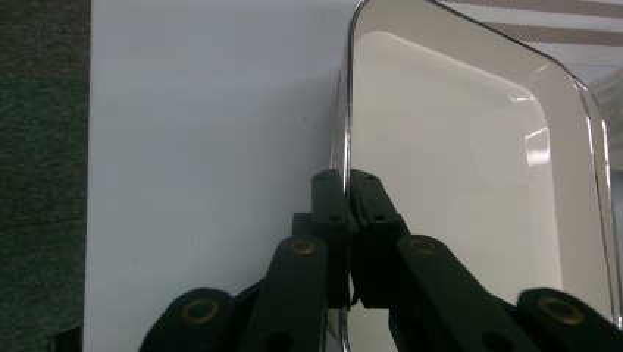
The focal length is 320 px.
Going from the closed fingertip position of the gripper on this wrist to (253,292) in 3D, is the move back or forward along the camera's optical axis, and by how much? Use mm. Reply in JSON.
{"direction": "back", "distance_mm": 44}

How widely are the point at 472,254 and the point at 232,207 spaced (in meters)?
0.130

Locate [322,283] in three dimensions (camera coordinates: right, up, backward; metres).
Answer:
(0.002, -0.021, -0.062)

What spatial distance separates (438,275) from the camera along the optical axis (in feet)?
0.208

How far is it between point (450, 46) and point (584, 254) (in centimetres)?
14.3

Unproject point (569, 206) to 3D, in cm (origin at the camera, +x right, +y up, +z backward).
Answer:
(15.2, -1.8, -18.7)

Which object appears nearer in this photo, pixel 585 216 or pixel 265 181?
pixel 265 181

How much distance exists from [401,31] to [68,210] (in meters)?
0.831

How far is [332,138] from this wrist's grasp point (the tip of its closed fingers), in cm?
5.3

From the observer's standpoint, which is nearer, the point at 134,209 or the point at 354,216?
the point at 354,216

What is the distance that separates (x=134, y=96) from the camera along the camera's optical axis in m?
0.144

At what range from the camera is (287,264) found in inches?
2.65

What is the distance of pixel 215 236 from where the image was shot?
14.2cm

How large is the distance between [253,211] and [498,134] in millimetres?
151

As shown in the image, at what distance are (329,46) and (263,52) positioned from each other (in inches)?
1.42

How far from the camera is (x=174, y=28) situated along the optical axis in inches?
6.05

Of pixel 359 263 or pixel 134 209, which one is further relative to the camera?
pixel 134 209

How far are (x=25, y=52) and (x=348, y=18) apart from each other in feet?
3.080

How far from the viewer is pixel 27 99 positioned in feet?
2.438

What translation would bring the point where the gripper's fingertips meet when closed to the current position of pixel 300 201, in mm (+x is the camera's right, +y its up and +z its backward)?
(-15, -5, -41)

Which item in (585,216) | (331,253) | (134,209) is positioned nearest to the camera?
(331,253)

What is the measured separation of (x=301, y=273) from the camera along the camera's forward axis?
6.5 cm

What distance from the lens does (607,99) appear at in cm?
17.9

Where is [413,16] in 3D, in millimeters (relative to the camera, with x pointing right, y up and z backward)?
(57, 89, -177)

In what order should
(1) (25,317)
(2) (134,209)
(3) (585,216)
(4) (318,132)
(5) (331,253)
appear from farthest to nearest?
(1) (25,317)
(3) (585,216)
(4) (318,132)
(2) (134,209)
(5) (331,253)

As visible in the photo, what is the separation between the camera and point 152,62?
0.148m

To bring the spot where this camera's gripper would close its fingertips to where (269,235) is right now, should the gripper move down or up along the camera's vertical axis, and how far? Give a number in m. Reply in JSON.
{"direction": "down", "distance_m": 0.020}
